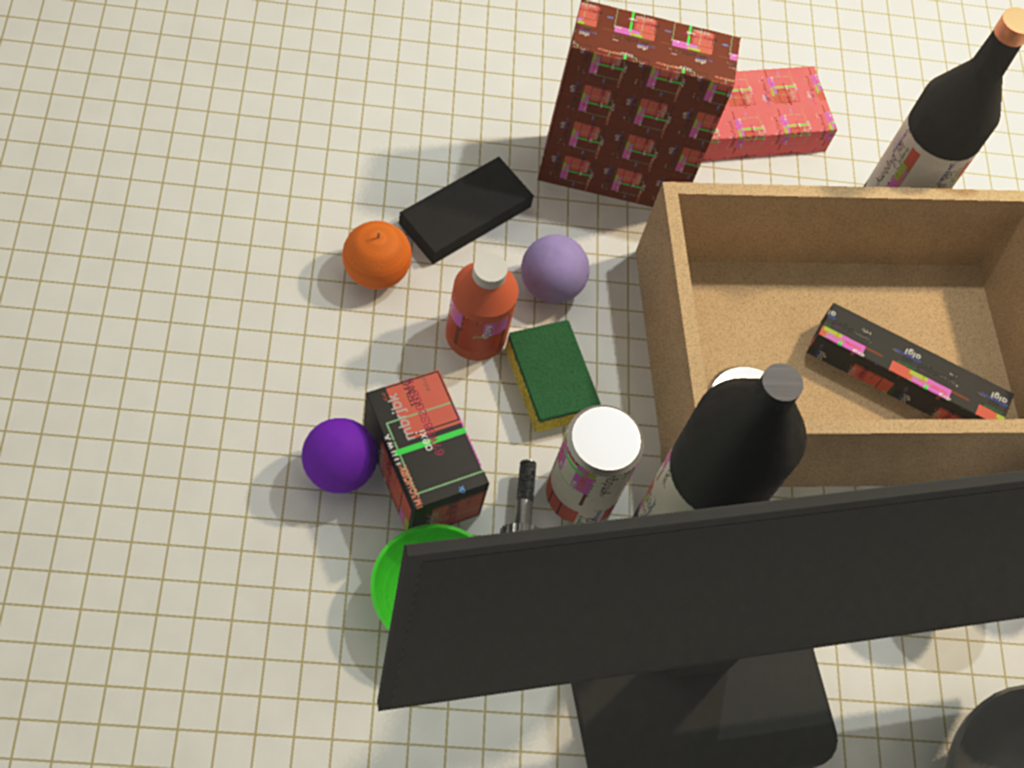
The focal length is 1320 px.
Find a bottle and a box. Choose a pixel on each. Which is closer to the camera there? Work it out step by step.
Bottle: at (733, 446), depth ≈ 97.1 cm
Box: at (465, 210), depth ≈ 131.4 cm
Compare the depths: 97.1 < 131.4
Closer: bottle
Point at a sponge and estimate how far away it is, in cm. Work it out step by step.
Position in the image: (550, 374)
Edges: (518, 386), (584, 362)
Size in the image = √((584 - 518)² + (386 - 362)²) = 70 px
True size ≈ 6.6 cm
Distance from the camera = focal length × true size / size in the image = 1320 × 6.6 / 70 = 124.5 cm
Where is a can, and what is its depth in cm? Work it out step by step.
Position in the image: (594, 464)
Edges: (560, 449), (627, 482)
Size in the image = √((627 - 560)² + (482 - 449)²) = 75 px
True size ≈ 6.3 cm
Distance from the camera = focal length × true size / size in the image = 1320 × 6.3 / 75 = 110.9 cm
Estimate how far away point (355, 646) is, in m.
1.123
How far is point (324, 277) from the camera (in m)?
1.283
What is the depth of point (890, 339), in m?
1.284
